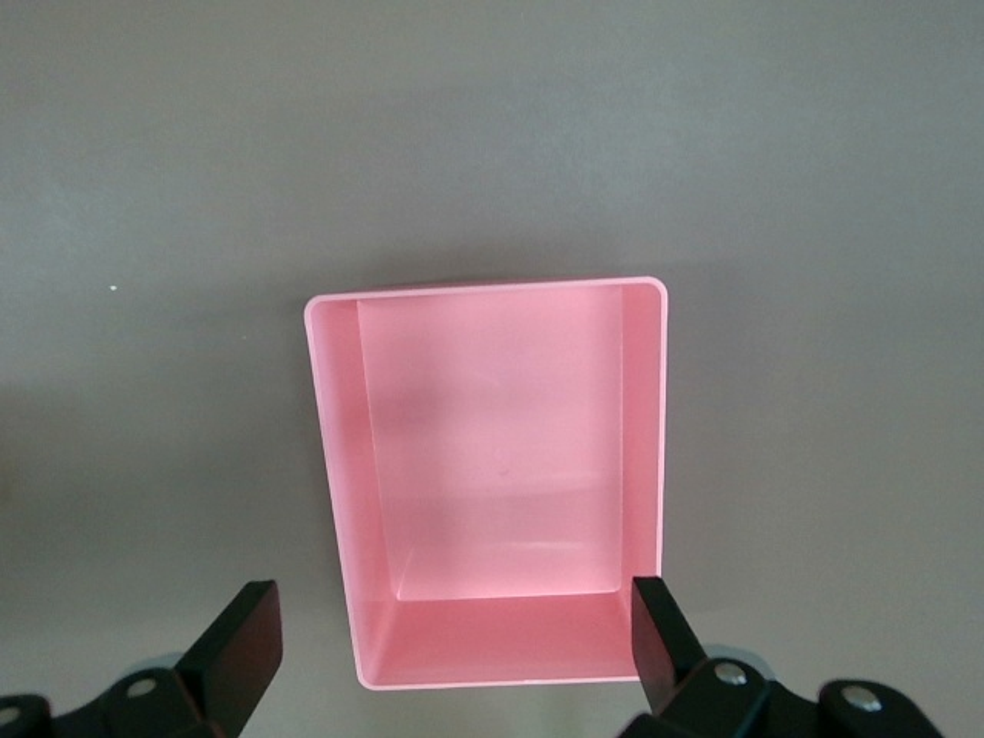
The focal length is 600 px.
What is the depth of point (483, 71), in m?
0.440
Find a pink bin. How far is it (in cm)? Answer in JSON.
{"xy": [489, 411], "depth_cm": 51.5}
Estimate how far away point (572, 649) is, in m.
0.506
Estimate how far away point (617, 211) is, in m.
0.466
